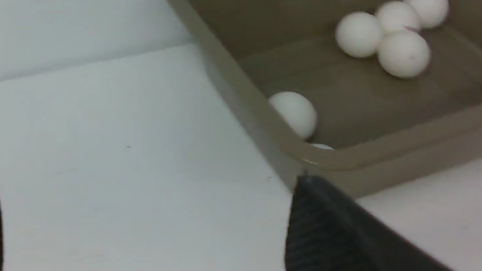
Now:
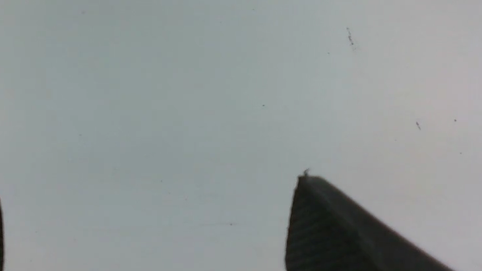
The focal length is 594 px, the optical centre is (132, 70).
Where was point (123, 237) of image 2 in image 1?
out of view
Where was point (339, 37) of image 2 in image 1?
out of view
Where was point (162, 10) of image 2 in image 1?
out of view
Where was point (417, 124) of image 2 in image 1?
out of view
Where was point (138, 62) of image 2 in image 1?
out of view
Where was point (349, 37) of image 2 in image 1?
out of view
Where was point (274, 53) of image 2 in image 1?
out of view
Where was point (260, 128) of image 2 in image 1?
out of view
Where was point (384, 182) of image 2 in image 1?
out of view
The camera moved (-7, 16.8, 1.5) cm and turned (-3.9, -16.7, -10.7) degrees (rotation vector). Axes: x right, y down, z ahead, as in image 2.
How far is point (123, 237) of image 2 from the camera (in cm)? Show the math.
Same point in image 1: out of view, so can't triangulate
Estimated depth ≈ 28.0 cm
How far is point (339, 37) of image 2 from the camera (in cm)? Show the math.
Same point in image 1: out of view, so can't triangulate
Estimated depth ≈ 37.3 cm
